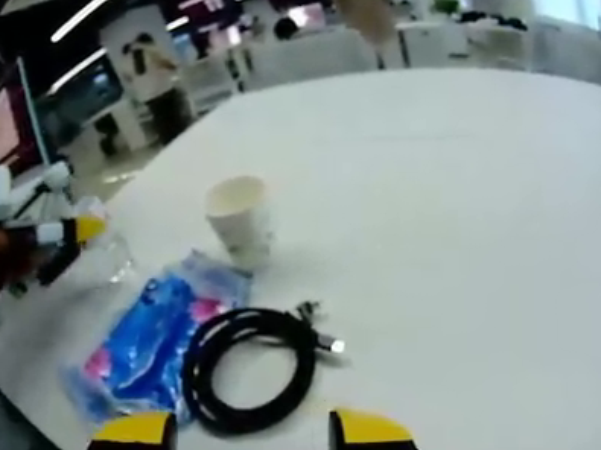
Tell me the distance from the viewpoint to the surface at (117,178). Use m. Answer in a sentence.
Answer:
The surface at (117,178) lies at roughly 3.127 m from the camera.
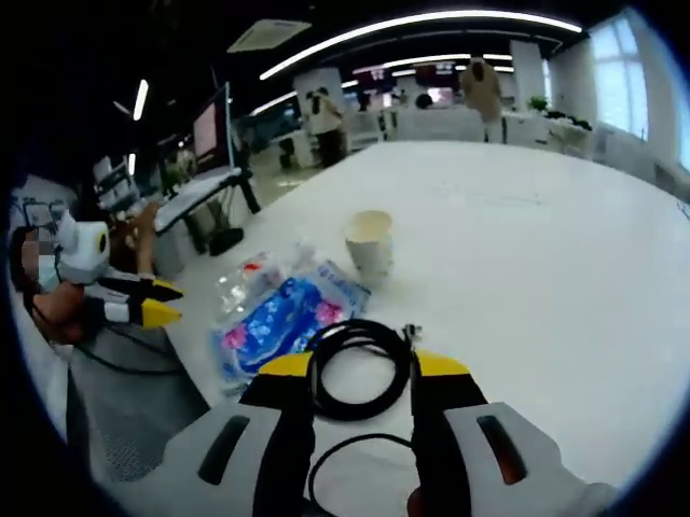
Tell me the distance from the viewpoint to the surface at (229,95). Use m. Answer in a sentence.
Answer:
The surface at (229,95) lies at roughly 0.397 m from the camera.
